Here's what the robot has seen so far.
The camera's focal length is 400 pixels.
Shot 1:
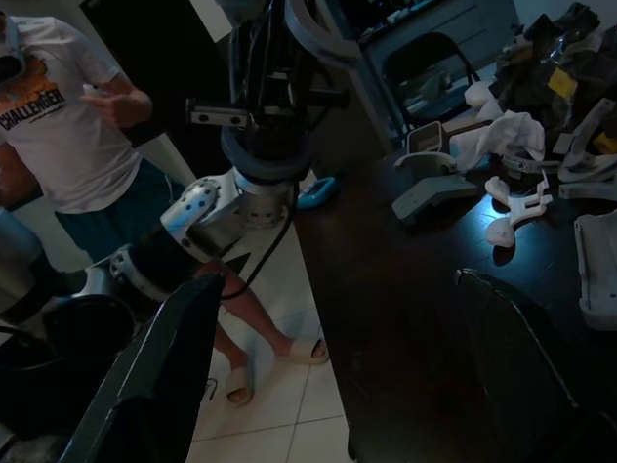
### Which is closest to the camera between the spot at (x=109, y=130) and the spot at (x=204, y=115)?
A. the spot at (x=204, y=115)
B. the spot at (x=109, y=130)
A

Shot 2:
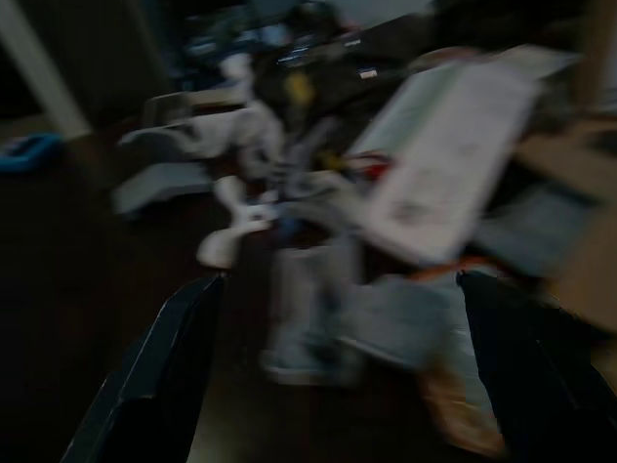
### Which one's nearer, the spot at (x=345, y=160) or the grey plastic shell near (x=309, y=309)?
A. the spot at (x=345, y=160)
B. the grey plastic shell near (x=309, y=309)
B

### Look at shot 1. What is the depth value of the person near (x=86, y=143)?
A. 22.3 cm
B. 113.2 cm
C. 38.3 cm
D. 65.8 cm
B

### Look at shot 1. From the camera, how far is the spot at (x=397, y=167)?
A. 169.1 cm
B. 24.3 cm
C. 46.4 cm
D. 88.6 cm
C

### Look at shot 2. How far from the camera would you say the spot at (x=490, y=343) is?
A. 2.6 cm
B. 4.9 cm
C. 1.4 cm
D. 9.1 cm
D

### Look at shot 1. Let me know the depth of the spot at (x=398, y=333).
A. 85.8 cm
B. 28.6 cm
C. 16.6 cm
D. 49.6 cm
B

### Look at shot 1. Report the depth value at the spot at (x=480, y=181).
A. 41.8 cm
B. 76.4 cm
A

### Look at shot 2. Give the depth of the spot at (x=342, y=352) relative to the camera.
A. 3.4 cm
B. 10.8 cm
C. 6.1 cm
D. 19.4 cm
D

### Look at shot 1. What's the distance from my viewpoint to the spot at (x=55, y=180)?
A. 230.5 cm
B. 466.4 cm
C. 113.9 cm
C

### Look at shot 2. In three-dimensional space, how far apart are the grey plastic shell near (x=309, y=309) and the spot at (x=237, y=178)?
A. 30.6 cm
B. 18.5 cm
B

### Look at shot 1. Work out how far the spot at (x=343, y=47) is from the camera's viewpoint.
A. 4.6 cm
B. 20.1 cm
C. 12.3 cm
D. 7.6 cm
B

